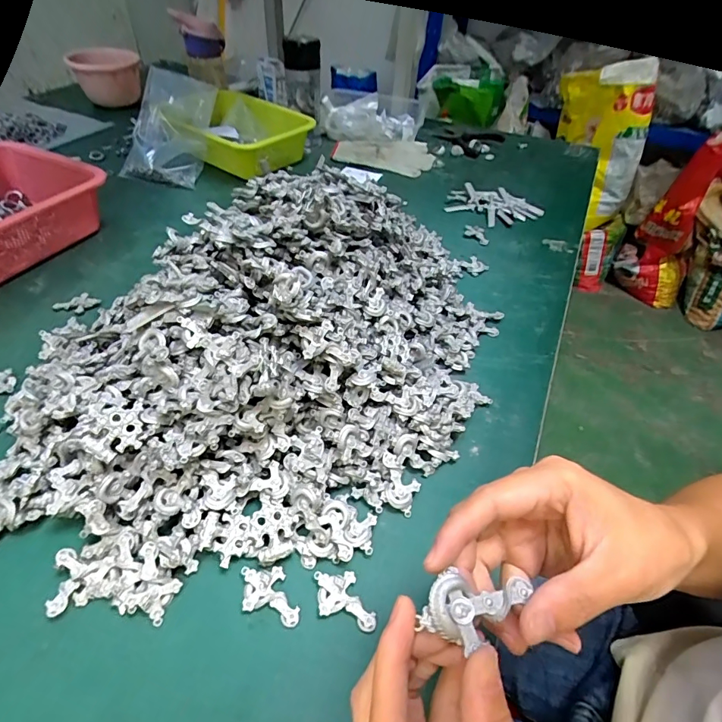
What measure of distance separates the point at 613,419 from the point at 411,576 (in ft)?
4.341

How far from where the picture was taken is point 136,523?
321 mm

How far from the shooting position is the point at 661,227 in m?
1.706

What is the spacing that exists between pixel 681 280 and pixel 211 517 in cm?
211.4

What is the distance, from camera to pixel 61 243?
0.595 meters

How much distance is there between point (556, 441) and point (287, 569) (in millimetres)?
1218

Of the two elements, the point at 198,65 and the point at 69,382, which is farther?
the point at 198,65

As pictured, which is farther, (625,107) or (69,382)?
(625,107)

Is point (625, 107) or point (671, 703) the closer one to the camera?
point (671, 703)

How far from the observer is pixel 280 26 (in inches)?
40.22

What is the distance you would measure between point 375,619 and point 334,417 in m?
0.148

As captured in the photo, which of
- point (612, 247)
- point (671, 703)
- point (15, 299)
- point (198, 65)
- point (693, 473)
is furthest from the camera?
point (612, 247)

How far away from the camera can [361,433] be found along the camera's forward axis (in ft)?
1.168

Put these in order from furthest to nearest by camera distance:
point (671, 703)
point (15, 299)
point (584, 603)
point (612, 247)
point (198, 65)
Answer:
point (612, 247) → point (198, 65) → point (15, 299) → point (671, 703) → point (584, 603)

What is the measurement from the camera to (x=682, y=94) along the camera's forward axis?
1.761 meters

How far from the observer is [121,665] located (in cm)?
27.5

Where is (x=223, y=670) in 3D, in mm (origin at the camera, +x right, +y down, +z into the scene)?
(-87, 196, 274)

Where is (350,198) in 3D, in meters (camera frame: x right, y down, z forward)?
(-0.012, -0.179, 0.476)

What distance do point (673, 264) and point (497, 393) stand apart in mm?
1836

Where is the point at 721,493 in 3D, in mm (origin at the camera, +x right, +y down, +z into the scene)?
(257, 94, 308)

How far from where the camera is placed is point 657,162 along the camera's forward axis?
1.781 m

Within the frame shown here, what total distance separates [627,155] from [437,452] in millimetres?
1739

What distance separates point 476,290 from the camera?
559 mm
